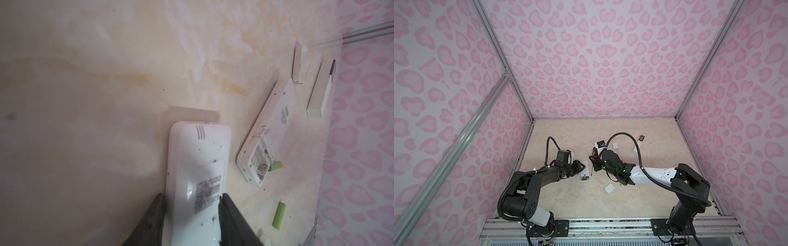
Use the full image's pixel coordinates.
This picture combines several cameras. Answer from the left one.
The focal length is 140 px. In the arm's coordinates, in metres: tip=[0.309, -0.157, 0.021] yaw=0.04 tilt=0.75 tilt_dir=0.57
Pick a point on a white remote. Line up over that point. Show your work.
White remote: pixel (198, 152)
Going straight down, the gripper lands at: (190, 202)
Error right in the picture ≈ 0.006 m
Error up in the picture ≈ 0.032 m
Picture right, in the arm's axes = (cos(yaw), sin(yaw)) = (cos(0.04), sin(0.04)) = (0.999, 0.040)
Picture up, in the arm's axes = (-sin(yaw), cos(yaw)) = (-0.040, 0.999)
Move = error right × picture right + error up × picture up = 0.006 × (0.999, 0.040) + 0.032 × (-0.040, 0.999) = (0.005, 0.032) m
New position = tip + move = (0.309, -0.157) + (0.005, 0.032) = (0.314, -0.125) m
Distance to move = √(0.005² + 0.032²) = 0.032 m
Lined up already (within 0.02 m)? 0.032 ≥ 0.02, so no
